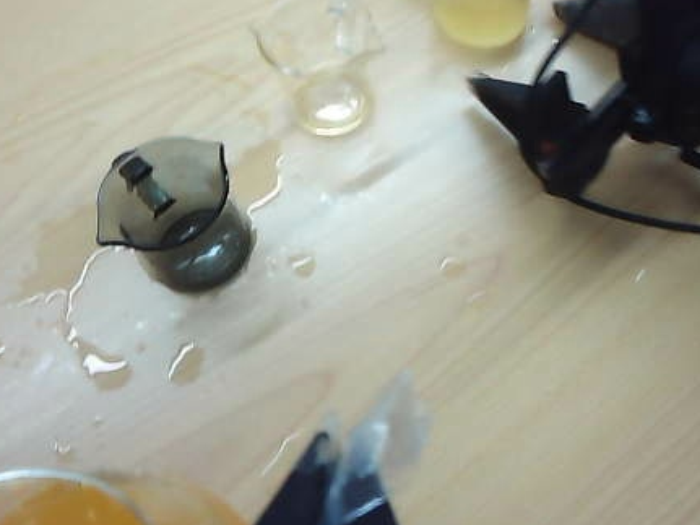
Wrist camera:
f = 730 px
Measured sideways from the fingers, the position of the cup located at (317, 36) is 0.05 meters left.
Along the gripper's pointing direction, the cup located at (317, 36) lies ahead of the fingertips by 0.37 meters.
